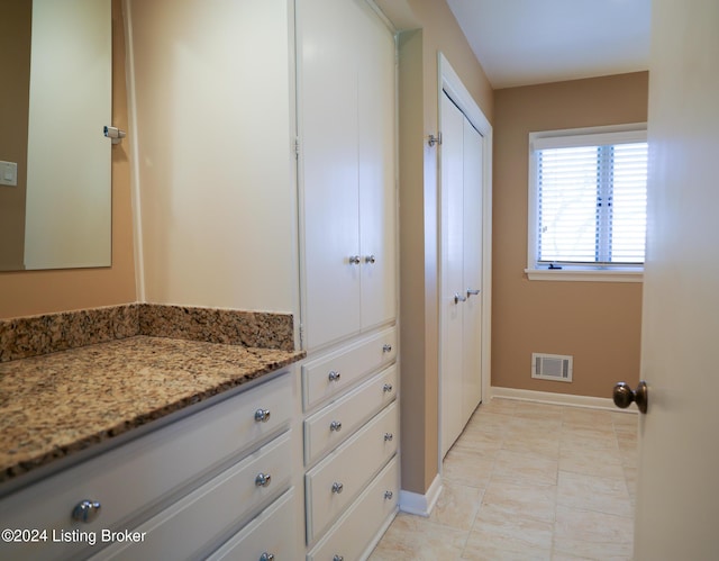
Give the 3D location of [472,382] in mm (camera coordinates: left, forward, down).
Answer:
(-826, 3303, 748)

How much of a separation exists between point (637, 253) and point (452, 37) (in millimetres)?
2143

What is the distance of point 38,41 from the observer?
4.11 ft

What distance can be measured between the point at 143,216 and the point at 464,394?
233 centimetres

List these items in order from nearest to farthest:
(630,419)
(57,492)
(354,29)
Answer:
1. (57,492)
2. (354,29)
3. (630,419)

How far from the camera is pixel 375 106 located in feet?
5.92

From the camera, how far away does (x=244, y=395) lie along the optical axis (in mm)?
1089

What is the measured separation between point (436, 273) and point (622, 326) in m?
2.06

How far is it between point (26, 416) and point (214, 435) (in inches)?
13.7

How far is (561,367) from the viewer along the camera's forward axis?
11.8 feet

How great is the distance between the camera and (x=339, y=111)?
154cm

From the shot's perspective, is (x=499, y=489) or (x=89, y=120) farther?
(x=499, y=489)

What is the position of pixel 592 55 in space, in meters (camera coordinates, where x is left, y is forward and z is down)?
(-1.55, 3.00, -1.49)

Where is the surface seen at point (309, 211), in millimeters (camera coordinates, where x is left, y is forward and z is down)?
(152, 1369, -208)

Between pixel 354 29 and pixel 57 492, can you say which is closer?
pixel 57 492

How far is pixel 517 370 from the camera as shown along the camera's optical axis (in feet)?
12.2

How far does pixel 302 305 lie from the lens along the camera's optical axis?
4.38 feet

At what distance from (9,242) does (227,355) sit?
0.64 meters

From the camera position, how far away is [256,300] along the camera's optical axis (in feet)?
4.40

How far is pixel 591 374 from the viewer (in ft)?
11.5

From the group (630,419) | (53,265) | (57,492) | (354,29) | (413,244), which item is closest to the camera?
(57,492)

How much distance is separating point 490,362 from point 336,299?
2566mm
